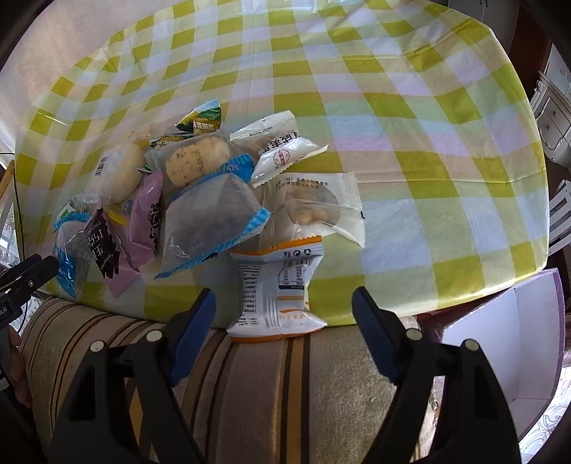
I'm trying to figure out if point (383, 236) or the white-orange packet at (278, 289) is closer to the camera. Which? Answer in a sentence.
Comparing how far point (383, 236) and the white-orange packet at (278, 289) are from the camera, the nearer is the white-orange packet at (278, 289).
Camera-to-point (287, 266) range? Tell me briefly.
Point (287, 266) is at a depth of 5.0 inches.
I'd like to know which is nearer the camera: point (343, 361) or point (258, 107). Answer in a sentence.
Checking point (343, 361) against point (258, 107), the one with less depth is point (343, 361).
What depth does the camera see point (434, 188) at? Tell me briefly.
Point (434, 188) appears at a camera distance of 6.4 inches.
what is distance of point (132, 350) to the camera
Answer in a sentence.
Relative to the camera, point (132, 350) sits at a depth of 2.3 inches.
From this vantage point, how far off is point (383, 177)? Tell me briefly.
The z-distance from the camera to point (383, 177) is 6.8 inches.
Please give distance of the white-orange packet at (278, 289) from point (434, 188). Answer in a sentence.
The distance from the white-orange packet at (278, 289) to point (434, 188) is 6.4 inches.
